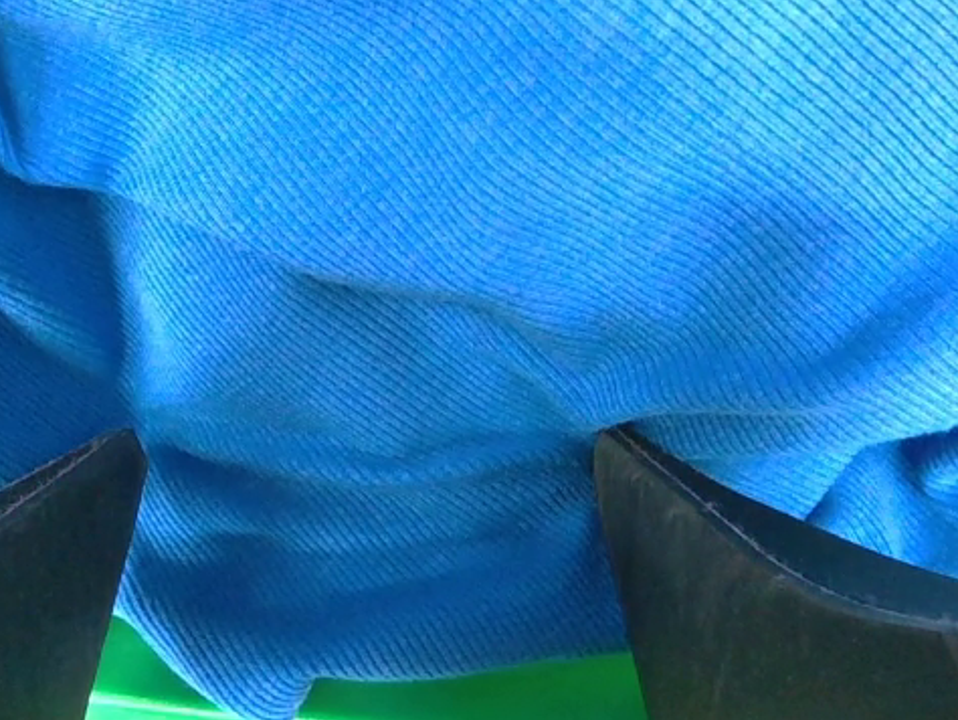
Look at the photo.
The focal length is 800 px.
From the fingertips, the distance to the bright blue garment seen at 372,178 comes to 0.06 m.
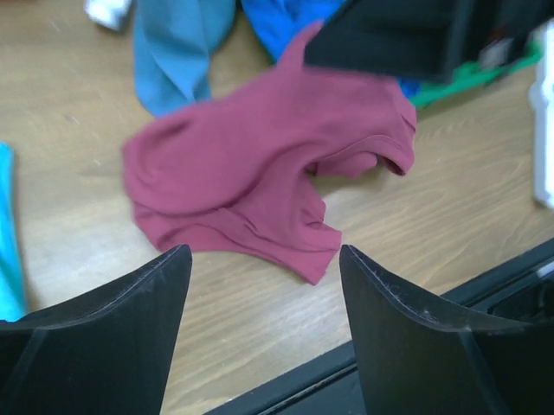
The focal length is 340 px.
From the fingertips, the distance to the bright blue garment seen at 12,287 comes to 0.24 m.
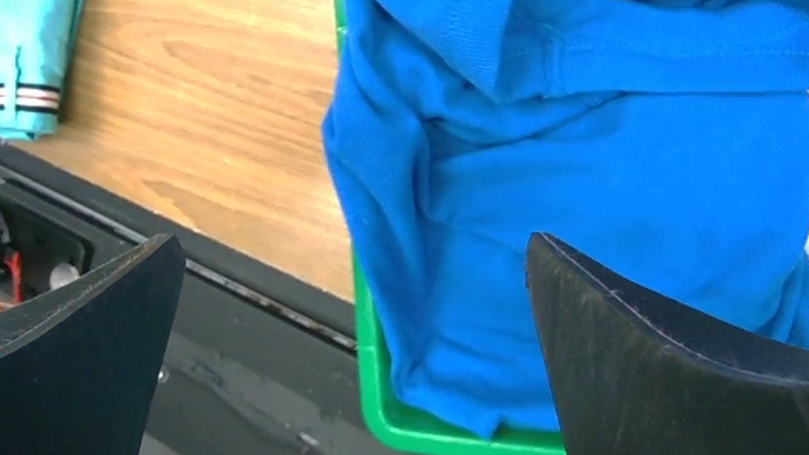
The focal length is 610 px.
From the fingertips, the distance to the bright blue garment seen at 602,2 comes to 0.16 m.
